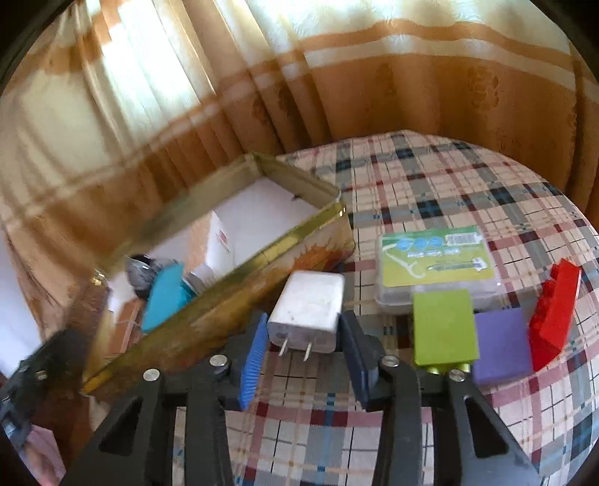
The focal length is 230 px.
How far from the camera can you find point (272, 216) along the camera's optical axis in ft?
0.777

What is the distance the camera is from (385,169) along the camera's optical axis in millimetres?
238

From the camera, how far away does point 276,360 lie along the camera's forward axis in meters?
0.141

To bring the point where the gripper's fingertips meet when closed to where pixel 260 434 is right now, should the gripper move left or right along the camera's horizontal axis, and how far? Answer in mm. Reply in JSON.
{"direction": "left", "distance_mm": 26}

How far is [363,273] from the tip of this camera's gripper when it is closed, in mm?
62

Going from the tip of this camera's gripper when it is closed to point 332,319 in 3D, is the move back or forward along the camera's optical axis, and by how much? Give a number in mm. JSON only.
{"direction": "back", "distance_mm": 20}

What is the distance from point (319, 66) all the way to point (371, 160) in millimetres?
244

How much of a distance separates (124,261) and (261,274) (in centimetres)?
25.3

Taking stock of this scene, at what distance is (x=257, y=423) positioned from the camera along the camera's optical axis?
11.3 centimetres

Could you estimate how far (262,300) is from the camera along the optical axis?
0.504 feet

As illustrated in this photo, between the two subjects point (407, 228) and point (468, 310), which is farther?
point (407, 228)

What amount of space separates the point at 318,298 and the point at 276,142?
0.529 m

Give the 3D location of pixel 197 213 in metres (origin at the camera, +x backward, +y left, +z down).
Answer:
(-0.286, 0.143, -0.060)

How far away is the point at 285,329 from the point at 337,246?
7.8cm

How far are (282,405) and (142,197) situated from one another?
118.8 cm

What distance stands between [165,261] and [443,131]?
18.87 inches

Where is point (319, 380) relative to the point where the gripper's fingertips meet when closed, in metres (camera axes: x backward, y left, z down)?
(0.006, -0.009, 0.037)

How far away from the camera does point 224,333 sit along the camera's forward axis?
0.151m

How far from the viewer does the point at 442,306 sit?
97 mm

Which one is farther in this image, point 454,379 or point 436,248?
point 436,248

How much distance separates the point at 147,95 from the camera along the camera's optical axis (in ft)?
1.988

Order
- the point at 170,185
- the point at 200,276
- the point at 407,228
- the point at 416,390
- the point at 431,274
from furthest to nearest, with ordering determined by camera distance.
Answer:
the point at 170,185 > the point at 407,228 > the point at 200,276 > the point at 431,274 > the point at 416,390

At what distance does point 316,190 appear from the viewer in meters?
0.190

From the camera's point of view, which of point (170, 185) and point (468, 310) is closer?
point (468, 310)

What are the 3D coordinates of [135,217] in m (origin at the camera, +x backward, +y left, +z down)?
(-0.886, 0.805, -0.195)

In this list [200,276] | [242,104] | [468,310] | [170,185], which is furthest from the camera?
[170,185]

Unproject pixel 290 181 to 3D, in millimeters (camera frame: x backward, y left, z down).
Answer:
(-232, 12, -80)
